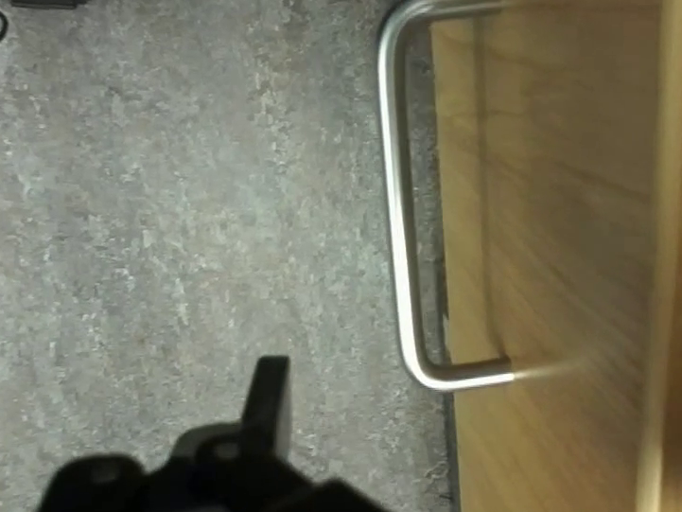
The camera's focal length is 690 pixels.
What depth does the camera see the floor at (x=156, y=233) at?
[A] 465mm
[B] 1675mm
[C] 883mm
C
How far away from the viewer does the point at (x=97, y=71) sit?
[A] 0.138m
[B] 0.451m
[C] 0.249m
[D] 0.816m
D
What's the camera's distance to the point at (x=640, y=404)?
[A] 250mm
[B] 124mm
B
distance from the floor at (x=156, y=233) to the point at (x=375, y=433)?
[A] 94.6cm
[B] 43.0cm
B
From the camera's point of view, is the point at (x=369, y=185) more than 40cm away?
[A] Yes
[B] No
A
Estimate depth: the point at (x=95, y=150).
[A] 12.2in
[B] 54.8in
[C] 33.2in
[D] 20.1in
C
